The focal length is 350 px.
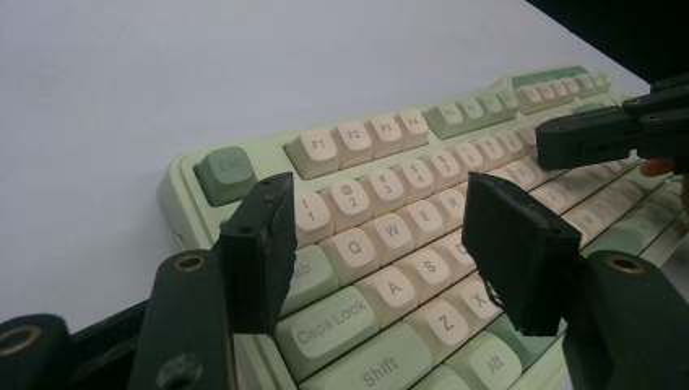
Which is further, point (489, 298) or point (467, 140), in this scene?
point (467, 140)

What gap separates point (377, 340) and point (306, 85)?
17.9 centimetres

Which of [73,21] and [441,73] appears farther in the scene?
[441,73]

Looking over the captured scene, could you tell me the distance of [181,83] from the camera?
0.674ft

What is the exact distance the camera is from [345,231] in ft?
0.441

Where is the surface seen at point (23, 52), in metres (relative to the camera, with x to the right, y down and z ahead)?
(-0.170, -0.076, 0.186)

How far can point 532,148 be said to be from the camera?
0.675ft

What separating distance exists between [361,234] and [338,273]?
1.8 cm

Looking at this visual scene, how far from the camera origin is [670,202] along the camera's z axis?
8.45 inches

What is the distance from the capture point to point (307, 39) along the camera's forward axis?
27.7 centimetres

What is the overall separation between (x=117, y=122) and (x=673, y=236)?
1.028ft

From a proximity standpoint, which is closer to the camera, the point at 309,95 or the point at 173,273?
the point at 173,273

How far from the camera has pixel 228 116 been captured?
0.199 metres

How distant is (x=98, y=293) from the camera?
125mm

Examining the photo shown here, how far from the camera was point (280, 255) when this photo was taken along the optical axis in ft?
0.271

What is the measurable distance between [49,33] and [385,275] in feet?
0.763

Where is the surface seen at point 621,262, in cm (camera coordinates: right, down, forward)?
(5.1, 1.2, 6.4)
